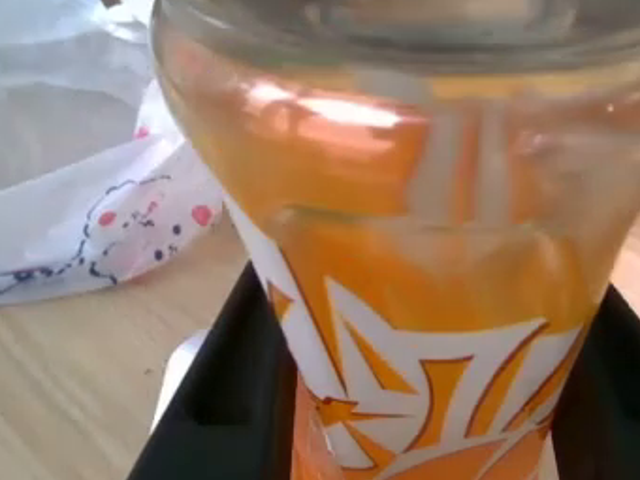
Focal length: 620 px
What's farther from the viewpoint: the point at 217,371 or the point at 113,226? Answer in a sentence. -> That would be the point at 113,226.
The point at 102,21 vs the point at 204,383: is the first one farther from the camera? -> Yes.
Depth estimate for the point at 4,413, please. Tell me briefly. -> 12.5 inches.
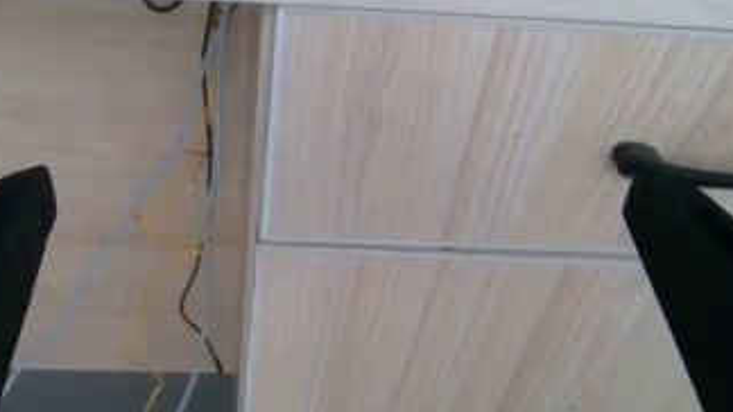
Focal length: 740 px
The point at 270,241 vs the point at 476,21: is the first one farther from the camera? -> Yes.
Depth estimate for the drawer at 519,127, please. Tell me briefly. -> 13.1 inches.
